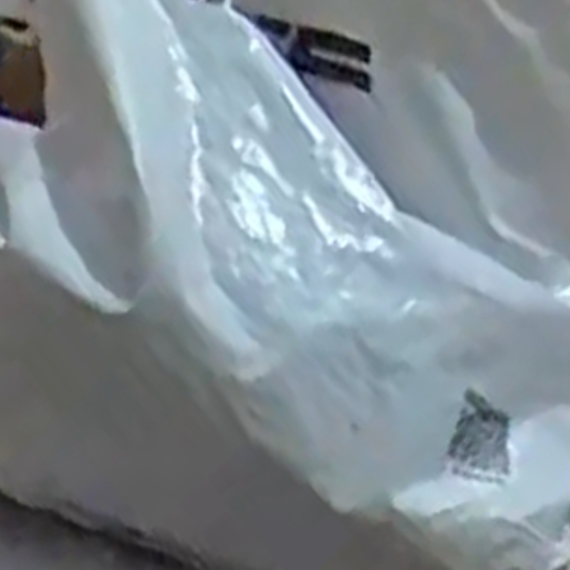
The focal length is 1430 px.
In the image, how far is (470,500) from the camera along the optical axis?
0.50m

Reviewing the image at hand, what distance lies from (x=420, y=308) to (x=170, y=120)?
0.374ft

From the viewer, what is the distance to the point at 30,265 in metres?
0.51

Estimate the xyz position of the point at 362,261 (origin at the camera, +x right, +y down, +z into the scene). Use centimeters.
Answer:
(2.8, -0.8, 52.0)

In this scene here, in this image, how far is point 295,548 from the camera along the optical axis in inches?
19.64

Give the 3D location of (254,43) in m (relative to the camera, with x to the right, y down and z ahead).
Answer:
(-0.012, -0.094, 0.572)

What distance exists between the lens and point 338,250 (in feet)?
1.71

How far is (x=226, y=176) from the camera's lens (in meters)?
0.53

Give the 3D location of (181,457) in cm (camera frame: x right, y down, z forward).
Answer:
(-3.6, 6.0, 49.7)

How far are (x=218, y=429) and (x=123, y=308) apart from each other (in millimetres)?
52

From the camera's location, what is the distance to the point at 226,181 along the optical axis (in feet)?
1.73

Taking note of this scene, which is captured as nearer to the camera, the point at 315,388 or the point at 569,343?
the point at 315,388

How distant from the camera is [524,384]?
0.53 m

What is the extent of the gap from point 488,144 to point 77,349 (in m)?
0.20

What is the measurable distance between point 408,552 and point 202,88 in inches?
7.48

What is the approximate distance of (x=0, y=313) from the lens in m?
0.51

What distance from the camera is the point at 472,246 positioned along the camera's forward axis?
1.816 feet

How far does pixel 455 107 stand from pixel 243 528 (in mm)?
193

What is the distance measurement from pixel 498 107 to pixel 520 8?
0.127 ft
